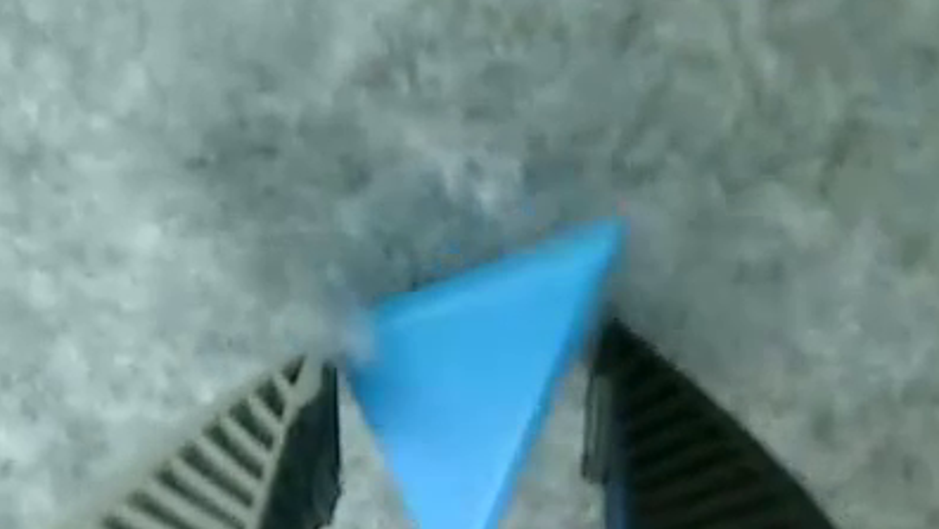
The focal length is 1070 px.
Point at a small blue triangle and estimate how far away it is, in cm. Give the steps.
Location: (473, 352)
Edges: (371, 332), (544, 411)
Size in pixels = √((544 − 371)² + (411 − 332)²) = 190 px
Real size ≈ 2.0 cm
Distance = focal length × real size ÷ size in pixels = 1070 × 2.0 ÷ 190 = 11.3 cm
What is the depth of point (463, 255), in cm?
11.5
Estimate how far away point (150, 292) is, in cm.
11.6
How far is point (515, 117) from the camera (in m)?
0.109
